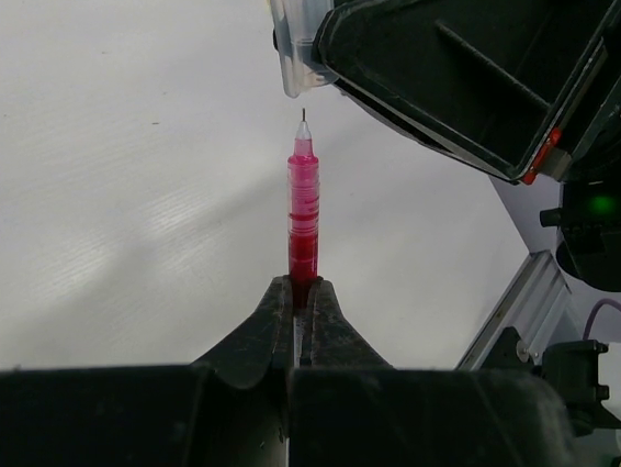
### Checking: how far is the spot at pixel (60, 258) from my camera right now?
Looks like 0.295 m.

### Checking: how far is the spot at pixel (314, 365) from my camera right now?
Looks like 0.076 m.

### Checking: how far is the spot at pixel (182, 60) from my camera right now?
Looks like 0.397 m.

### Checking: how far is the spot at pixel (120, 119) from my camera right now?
Looks like 0.348 m.

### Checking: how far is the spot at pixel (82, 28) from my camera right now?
Looks like 0.351 m.

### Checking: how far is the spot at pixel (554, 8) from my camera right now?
Looks like 0.135 m.

